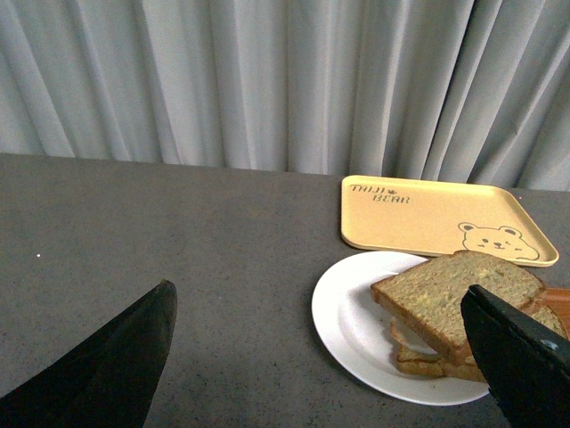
Q1. How far is the plate located at (348, 320) from the tool's pointing line, up or down, in the wrist camera image, in metres?
A1. down by 0.226 m

Q2. My fingers vs the plate located at (348, 320): how far apart, left to right, in metres?
A2. right by 0.063 m

Q3. How far forward is the plate located at (348, 320), measured from the fingertips along where the gripper points, in metres?
A3. around 0.208 m

